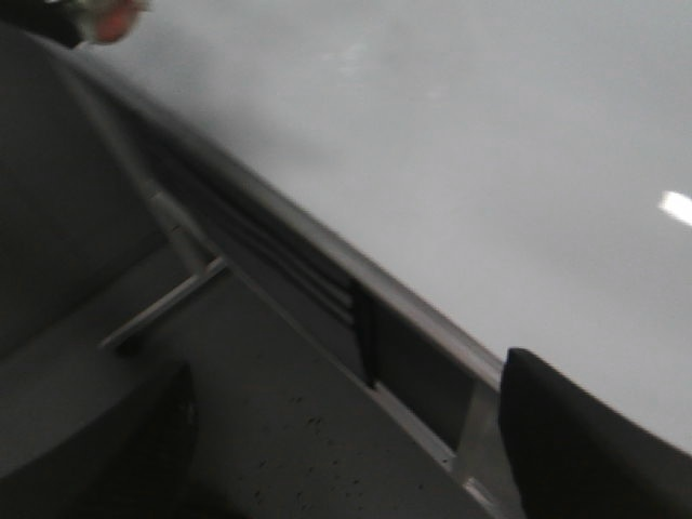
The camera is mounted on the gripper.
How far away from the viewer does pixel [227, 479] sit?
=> 110.6 centimeters
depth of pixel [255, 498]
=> 107.7 centimeters
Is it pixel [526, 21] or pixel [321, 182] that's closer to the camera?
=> pixel [526, 21]
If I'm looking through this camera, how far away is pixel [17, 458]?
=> 116.9 centimeters
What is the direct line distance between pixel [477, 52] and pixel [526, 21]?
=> 3.3 centimeters
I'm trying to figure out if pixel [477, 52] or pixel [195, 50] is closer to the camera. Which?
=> pixel [477, 52]
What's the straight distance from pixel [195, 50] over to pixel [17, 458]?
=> 112.2 centimeters
